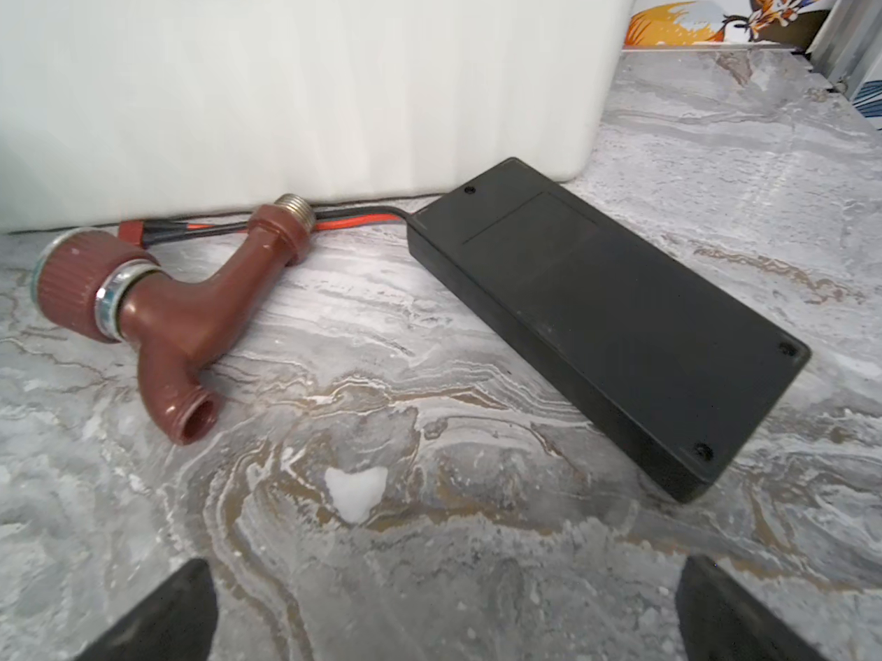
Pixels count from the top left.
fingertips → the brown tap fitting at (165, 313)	13.8 centimetres
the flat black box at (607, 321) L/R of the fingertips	Right
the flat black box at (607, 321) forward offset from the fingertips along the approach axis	9.2 centimetres
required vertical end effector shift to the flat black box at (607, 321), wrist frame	Up by 0.9 centimetres
